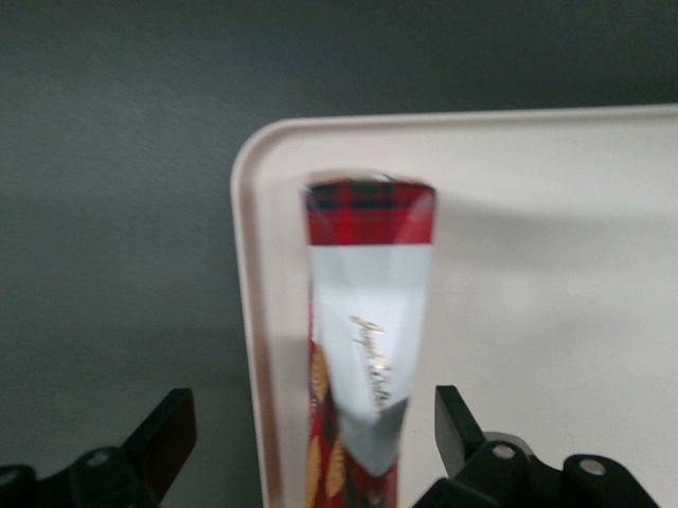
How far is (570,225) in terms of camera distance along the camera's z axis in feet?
0.749

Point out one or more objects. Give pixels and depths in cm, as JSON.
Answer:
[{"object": "box", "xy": [370, 350], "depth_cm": 12.9}]

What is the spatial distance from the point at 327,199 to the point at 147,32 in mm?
158

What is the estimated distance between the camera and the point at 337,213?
0.395 ft

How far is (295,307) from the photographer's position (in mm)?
234

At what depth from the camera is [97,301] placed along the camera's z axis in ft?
0.768

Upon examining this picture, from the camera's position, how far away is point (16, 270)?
9.02 inches

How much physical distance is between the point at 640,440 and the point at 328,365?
0.776ft

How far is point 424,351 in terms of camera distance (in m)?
0.242

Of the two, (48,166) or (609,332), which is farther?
(609,332)

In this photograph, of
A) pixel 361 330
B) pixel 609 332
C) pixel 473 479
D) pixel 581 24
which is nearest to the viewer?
pixel 473 479

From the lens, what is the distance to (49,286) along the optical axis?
23.1 centimetres

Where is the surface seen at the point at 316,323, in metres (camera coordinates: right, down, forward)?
(-0.009, 0.021, 0.139)

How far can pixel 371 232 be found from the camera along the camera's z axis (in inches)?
4.74

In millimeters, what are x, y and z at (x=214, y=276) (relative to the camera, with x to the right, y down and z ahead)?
(-72, 10, 232)

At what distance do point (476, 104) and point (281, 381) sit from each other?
0.190m

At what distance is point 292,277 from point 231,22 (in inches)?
5.30
